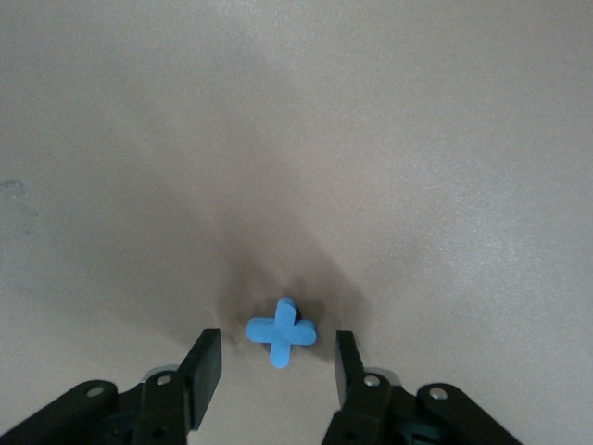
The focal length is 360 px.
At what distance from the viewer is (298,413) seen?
16.4cm

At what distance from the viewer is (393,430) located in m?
0.105

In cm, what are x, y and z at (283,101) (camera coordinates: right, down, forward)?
(-0.6, -4.8, 13.8)

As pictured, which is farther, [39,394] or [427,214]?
[39,394]

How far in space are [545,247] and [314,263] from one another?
9.5 centimetres

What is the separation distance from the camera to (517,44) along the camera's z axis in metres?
0.131

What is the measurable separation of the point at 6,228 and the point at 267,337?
0.119 m

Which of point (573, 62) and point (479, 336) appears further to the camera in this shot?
point (479, 336)

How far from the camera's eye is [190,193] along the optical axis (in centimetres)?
14.5

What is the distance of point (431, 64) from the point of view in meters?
0.134

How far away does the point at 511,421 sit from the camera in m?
0.162

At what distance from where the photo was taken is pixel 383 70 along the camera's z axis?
13.5cm

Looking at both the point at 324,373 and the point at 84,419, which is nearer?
the point at 84,419

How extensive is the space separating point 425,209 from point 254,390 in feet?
0.359

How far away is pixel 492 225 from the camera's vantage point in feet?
0.475

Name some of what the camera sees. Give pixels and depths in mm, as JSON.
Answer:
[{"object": "small blue cross-shaped letter", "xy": [280, 330], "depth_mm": 147}]

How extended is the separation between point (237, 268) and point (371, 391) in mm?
71

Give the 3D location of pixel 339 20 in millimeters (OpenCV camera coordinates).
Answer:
(15, -76, 132)
